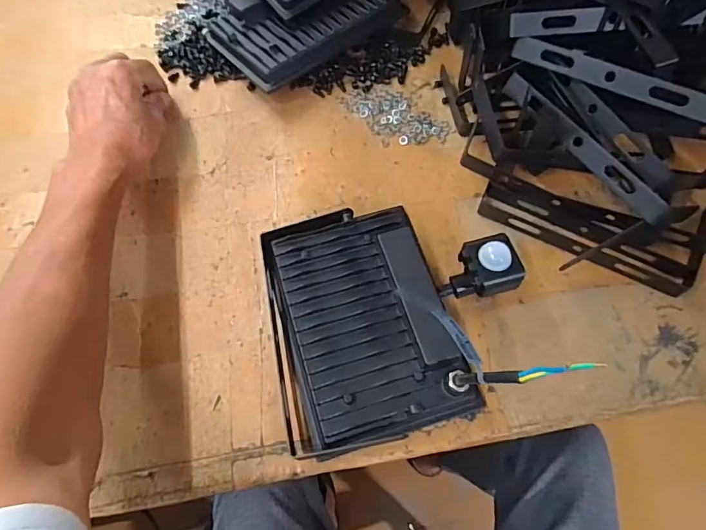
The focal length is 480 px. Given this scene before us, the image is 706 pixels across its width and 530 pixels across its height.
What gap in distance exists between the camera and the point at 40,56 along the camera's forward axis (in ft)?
1.72

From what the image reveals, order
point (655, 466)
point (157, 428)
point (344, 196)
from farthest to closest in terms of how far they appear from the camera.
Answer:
point (655, 466) > point (344, 196) > point (157, 428)

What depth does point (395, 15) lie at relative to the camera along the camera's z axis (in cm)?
51.3

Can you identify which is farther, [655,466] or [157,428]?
[655,466]

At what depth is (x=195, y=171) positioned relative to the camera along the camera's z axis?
0.46 m

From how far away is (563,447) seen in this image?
589mm

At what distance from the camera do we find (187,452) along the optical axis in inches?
13.87

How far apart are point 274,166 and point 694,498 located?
122.6cm

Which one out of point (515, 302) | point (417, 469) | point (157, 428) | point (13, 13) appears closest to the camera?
point (157, 428)

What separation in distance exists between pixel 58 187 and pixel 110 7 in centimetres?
32.0

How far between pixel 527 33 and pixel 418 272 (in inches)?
9.47

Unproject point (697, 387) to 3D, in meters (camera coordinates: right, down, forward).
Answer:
(0.262, 0.093, 0.367)

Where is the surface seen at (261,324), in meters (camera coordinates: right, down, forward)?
(-0.074, 0.048, 0.391)

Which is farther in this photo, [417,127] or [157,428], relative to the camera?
[417,127]

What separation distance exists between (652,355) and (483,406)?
0.14 meters

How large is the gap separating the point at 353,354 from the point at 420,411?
63 millimetres

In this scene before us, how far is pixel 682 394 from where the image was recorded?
1.195 feet

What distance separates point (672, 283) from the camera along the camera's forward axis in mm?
395

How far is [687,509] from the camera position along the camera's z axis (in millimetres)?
1090

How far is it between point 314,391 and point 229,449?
75 mm

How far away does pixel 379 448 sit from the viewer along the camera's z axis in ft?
1.15

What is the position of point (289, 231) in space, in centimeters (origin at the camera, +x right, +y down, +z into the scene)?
(-5.2, -2.8, 39.9)
